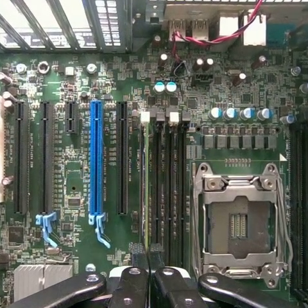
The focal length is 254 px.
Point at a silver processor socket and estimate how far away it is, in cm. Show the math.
Pixel: (238, 221)
Endpoints: (242, 278), (242, 175)
Size in the image = 278 - 175 = 103 px
Physical size ≈ 8.3 cm
Distance from the camera = focal length × physical size / size in the image = 254 × 8.3 / 103 = 20.5 cm
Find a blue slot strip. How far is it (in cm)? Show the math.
Pixel: (96, 161)
Endpoints: (92, 101), (100, 242)
Size in the image = √((100 - 92)² + (242 - 101)²) = 141 px
Physical size ≈ 11.0 cm
Distance from the camera = focal length × physical size / size in the image = 254 × 11.0 / 141 = 19.8 cm
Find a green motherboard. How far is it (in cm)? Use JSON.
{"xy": [73, 186], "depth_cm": 20.9}
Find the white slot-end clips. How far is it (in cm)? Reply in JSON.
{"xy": [145, 117], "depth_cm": 19.3}
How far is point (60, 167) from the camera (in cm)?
21.0
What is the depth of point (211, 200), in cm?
20.3
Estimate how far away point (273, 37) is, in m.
0.207
